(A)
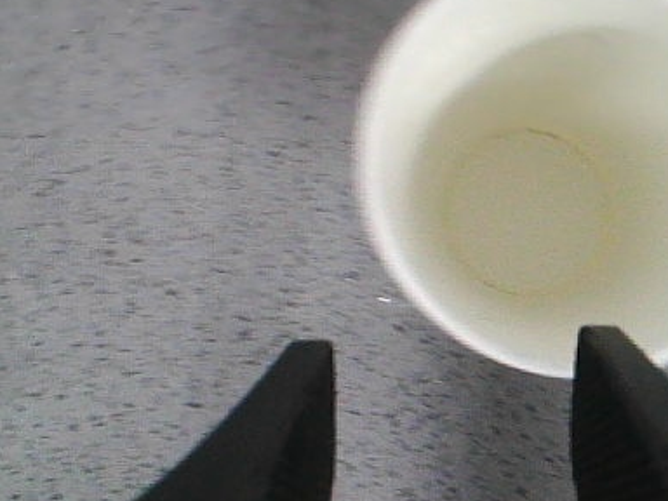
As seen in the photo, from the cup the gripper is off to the left.
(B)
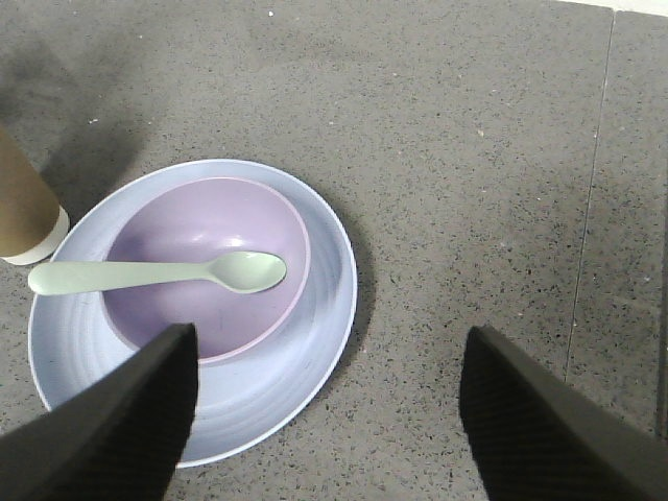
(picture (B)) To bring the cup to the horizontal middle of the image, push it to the right.
